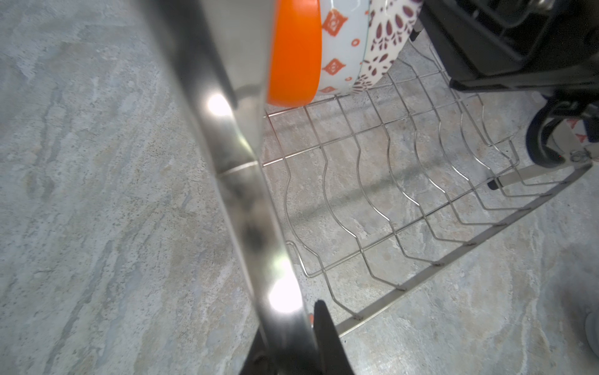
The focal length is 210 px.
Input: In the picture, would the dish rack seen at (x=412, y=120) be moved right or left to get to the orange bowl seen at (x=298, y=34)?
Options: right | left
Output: left
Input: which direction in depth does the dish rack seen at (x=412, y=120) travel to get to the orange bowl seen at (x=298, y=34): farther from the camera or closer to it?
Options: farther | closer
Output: closer
